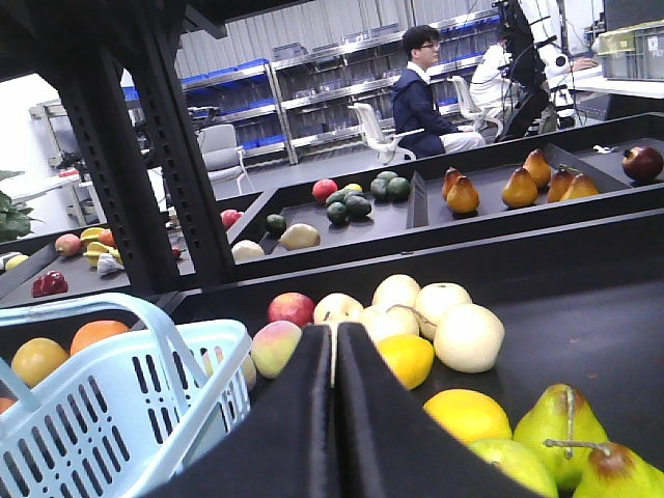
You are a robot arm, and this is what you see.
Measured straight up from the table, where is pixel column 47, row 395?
6 inches
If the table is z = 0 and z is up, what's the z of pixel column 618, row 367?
0 inches
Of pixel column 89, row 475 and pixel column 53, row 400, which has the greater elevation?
pixel column 53, row 400
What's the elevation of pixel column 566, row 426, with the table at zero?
3 inches
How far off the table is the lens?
15 inches
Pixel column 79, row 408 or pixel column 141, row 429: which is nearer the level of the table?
pixel column 141, row 429
